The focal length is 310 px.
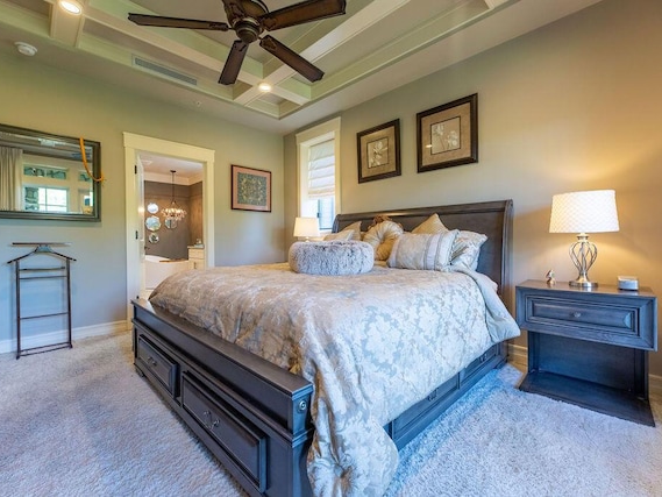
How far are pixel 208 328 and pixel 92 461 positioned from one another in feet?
2.57

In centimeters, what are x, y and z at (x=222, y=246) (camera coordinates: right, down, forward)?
(-154, -3, 451)

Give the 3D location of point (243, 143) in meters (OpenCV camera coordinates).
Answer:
(-1.29, -1.56, 4.71)

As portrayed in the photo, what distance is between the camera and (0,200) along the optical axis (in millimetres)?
2956

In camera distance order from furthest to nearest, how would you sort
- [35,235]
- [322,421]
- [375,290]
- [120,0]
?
1. [35,235]
2. [120,0]
3. [375,290]
4. [322,421]

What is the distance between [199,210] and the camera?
8429 millimetres

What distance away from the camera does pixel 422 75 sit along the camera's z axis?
3328 millimetres

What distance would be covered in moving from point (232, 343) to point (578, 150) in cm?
284

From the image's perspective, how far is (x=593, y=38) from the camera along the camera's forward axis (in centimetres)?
235

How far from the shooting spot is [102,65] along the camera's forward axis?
3.16 m

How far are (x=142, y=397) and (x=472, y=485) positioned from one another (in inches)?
79.9

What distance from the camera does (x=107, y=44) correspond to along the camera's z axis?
3.04m

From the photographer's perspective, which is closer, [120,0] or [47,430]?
[47,430]

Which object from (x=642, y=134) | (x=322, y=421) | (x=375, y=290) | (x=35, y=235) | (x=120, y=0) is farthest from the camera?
(x=35, y=235)

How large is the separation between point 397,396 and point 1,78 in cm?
431

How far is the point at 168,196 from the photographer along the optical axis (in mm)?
8499

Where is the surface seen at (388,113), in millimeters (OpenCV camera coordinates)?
(676, -1594, 3712)

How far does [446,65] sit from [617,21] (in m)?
1.30

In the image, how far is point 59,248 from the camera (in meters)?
3.32

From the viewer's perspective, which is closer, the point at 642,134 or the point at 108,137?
the point at 642,134

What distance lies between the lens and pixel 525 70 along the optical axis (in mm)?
2688

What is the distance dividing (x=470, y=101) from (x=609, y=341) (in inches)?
89.8
